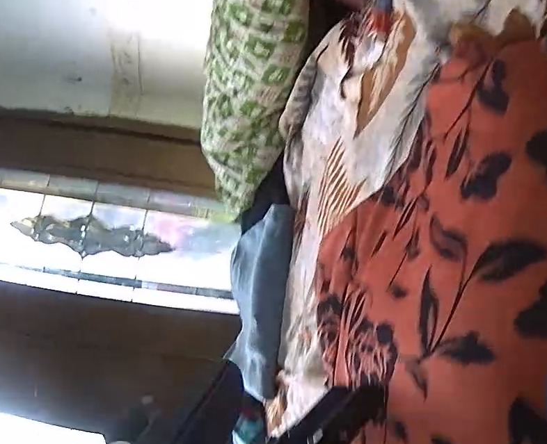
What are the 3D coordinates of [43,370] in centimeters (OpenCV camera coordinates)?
(-72.4, 41.6, 110.6)

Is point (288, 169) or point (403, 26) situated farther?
point (288, 169)

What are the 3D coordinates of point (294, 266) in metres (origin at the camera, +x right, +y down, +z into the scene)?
(0.033, 0.070, 0.679)

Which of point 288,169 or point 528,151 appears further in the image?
point 288,169

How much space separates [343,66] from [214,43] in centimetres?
25.1

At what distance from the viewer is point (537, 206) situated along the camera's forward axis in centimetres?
13.7

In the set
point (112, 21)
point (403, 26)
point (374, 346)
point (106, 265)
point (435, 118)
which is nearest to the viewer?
point (435, 118)

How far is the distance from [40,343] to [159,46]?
3.060 ft

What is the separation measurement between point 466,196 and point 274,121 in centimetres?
62.3

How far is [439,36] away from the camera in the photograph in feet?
1.025

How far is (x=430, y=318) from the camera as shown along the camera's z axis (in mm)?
180

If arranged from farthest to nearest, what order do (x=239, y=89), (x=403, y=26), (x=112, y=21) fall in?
(x=112, y=21)
(x=239, y=89)
(x=403, y=26)

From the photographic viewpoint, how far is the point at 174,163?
140.4 cm

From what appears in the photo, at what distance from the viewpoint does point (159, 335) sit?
1227 mm

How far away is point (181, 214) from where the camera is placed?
4.500 feet

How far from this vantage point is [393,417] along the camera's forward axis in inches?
7.91

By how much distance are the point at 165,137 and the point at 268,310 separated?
2.981 ft

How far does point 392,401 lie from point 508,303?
0.328 feet

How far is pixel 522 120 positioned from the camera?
15.0 cm

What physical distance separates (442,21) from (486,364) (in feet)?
0.969

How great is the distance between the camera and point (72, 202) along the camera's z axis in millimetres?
1306

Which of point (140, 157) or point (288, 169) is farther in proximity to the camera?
point (140, 157)

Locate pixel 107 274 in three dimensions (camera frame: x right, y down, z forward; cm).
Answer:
(-52.9, 15.2, 126.8)
